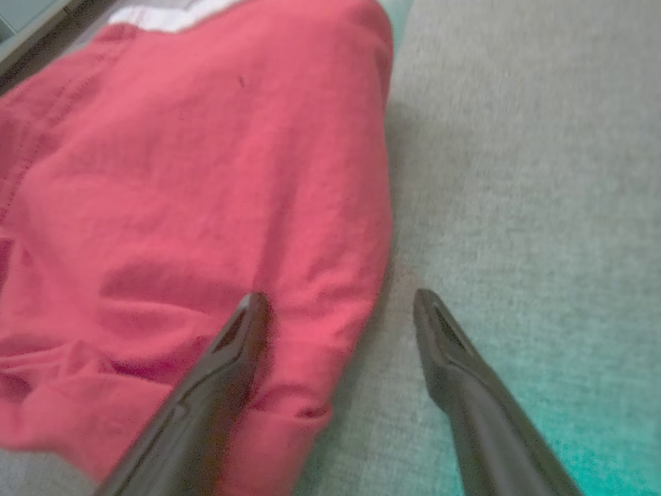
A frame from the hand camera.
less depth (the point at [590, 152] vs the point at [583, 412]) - The point at [583, 412].
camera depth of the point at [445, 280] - 10 centimeters.
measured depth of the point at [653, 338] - 8 centimeters.
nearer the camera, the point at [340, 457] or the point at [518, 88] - The point at [340, 457].
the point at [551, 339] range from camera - 8 centimeters.
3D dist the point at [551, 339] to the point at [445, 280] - 3 centimeters.
